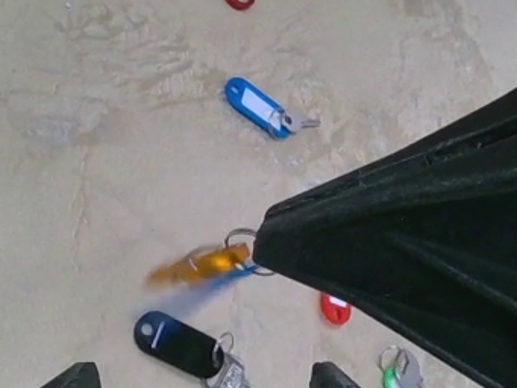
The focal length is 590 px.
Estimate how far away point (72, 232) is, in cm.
27.8
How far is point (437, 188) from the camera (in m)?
0.122
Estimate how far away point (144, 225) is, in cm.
29.8
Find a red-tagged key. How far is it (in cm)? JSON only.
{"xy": [335, 317], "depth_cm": 34.7}
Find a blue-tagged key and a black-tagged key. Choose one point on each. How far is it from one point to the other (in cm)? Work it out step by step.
Blue-tagged key: pixel (244, 96), depth: about 34.4 cm
Black-tagged key: pixel (162, 338), depth: about 28.8 cm
Gap in the image plane: about 14.1 cm
Depth gap = 34.4 - 28.8 = 5.6 cm
Total distance = sqrt(gap in the image plane^2 + depth gap^2) = sqrt(14.1^2 + 5.6^2) = 15.2 cm
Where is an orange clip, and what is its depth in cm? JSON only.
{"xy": [196, 267], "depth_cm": 30.8}
